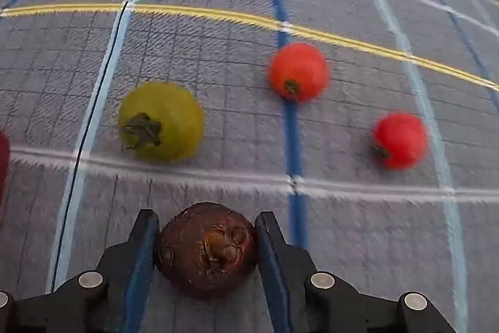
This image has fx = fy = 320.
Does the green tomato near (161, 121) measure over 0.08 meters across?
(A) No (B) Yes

A

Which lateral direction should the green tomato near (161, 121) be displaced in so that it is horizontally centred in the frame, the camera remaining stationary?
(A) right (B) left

A

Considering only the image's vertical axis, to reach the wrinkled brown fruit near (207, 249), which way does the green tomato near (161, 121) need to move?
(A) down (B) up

A

